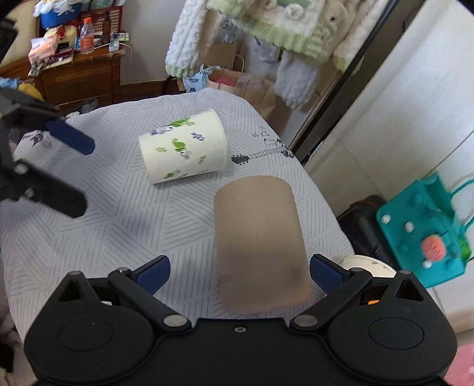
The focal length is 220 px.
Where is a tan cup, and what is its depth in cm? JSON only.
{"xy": [257, 237], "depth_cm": 15.7}
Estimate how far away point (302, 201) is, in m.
0.280
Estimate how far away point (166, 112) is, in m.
0.284
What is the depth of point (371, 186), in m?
0.701
